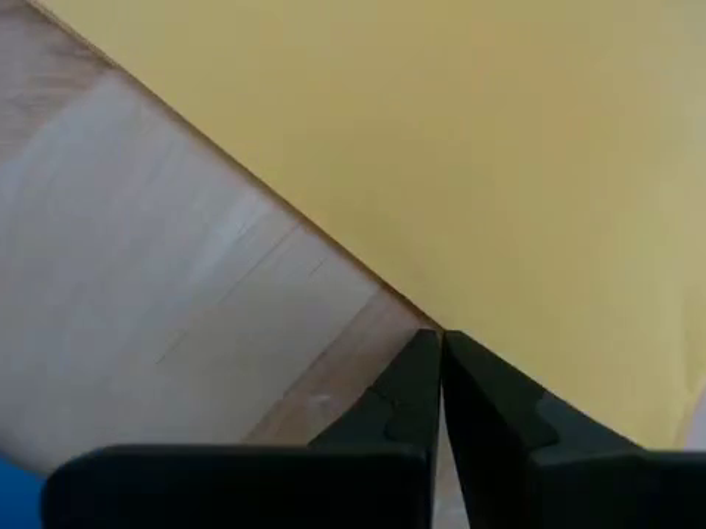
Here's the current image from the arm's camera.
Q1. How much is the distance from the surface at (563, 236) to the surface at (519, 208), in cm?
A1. 1.4

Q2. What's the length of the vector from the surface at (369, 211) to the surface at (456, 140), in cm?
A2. 2.9

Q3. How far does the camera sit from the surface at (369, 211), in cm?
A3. 11.0

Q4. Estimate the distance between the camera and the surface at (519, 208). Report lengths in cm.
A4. 11.8

